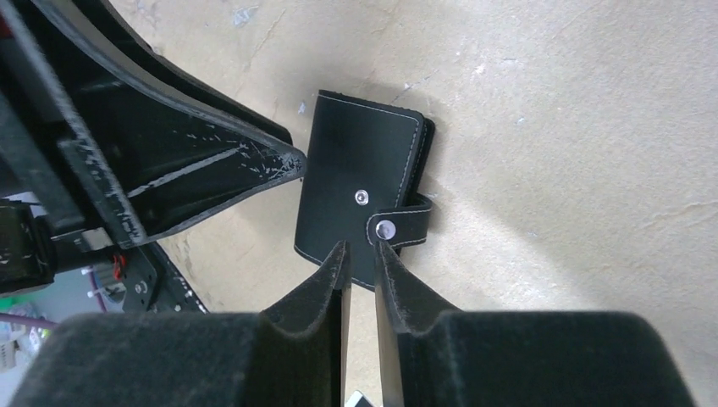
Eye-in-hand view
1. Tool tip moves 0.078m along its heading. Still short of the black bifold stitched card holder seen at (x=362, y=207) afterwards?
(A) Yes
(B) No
B
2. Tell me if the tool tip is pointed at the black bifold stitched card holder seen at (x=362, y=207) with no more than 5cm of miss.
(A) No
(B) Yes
B
